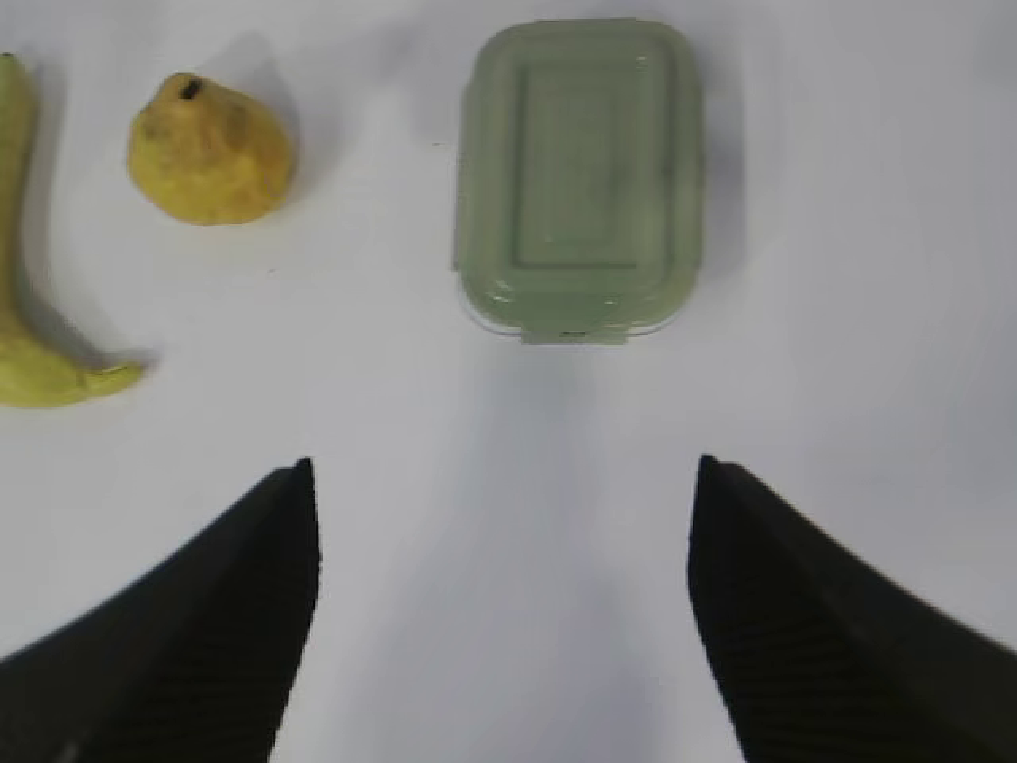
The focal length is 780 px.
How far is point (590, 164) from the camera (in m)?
0.335
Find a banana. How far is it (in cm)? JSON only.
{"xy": [23, 371], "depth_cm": 36.3}
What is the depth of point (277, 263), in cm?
39.9
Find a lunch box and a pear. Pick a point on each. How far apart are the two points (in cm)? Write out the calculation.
Lunch box: at (576, 177), depth ≈ 33.5 cm
Pear: at (212, 151), depth ≈ 34.5 cm
Difference across the image ≈ 16.0 cm
Depth difference = 34.5 − 33.5 = 1.0 cm
Straight-line distance = √(difference across the image² + depth difference²) = √(16.0² + 1.0²) = 16.0 cm
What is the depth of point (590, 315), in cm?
32.5
